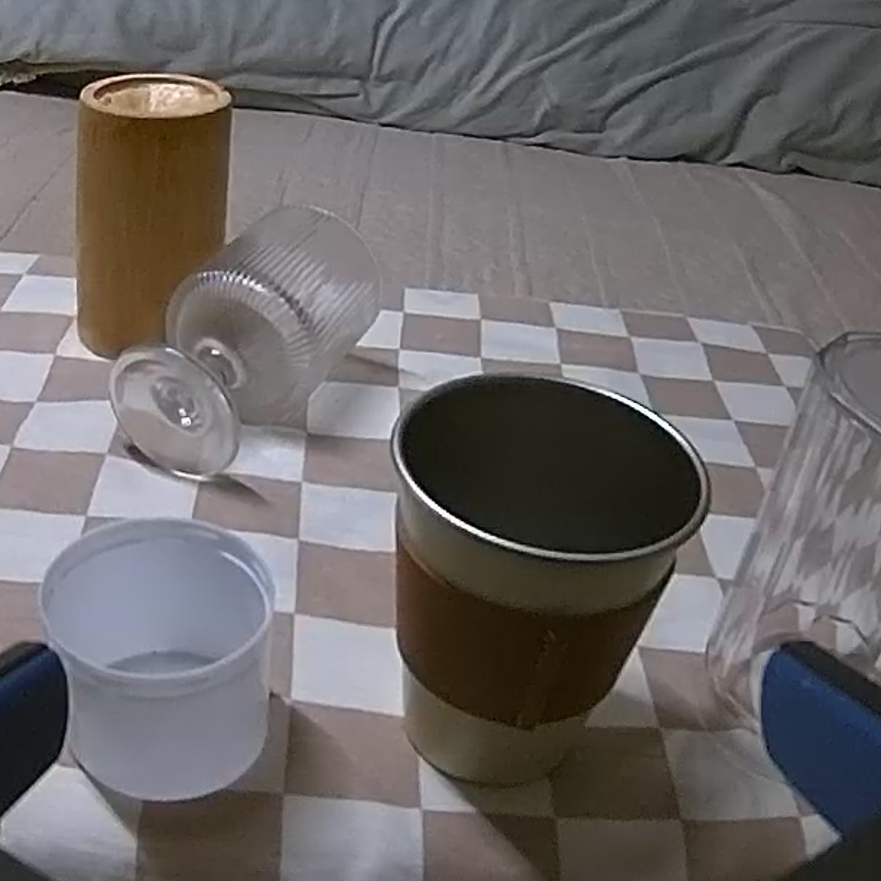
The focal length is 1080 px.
Question: To get the white plastic cup seen at (155, 610) over to the beige cup seen at (548, 500), would it have to go right or left in the image?
Answer: right

Question: The gripper's maximum opening is 1 in. Is the beige cup seen at (548, 500) too wide to go between the fingers? True or false?
Answer: true

